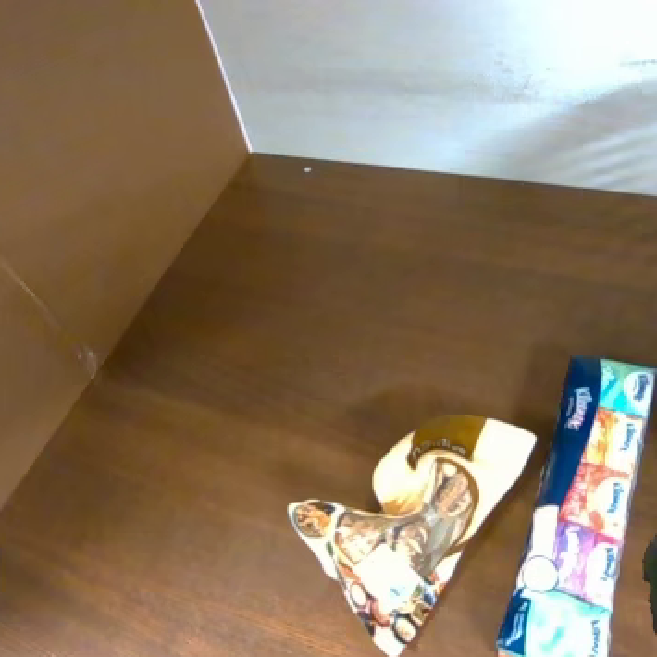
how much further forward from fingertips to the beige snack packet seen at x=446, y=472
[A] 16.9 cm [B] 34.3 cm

B

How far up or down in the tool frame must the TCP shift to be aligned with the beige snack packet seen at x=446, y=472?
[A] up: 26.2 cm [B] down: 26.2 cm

B

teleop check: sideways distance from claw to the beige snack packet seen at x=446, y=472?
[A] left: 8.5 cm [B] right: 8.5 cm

B

